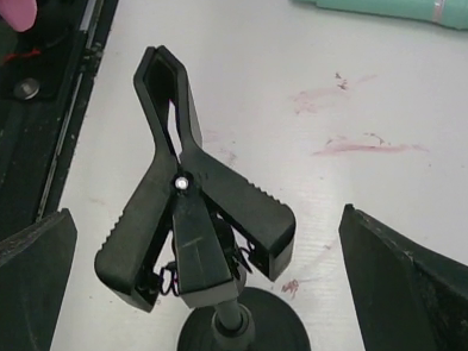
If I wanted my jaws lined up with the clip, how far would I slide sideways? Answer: left 0.4 cm
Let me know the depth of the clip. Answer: about 12.3 cm
